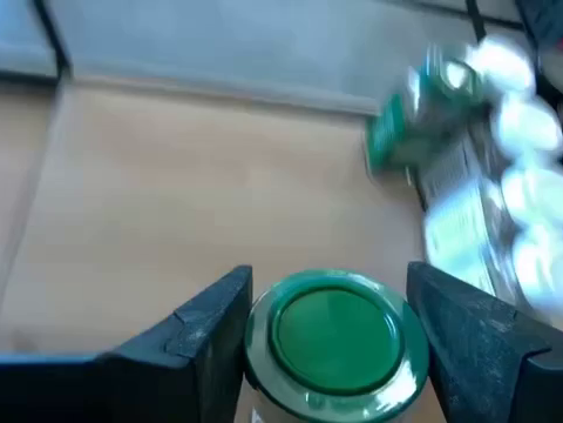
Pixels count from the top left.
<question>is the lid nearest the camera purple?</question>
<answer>no, it's green</answer>
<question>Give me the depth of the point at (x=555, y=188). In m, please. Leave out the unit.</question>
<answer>0.215</answer>
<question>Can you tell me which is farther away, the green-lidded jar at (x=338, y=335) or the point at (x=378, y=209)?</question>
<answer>point at (x=378, y=209)</answer>
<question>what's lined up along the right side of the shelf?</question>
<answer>a row of blurry containers, mostly white-topped</answer>
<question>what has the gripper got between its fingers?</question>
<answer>a container with a round green top</answer>
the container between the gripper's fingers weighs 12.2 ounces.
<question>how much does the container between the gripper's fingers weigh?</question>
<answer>it weighs 12.2 ounces.</answer>
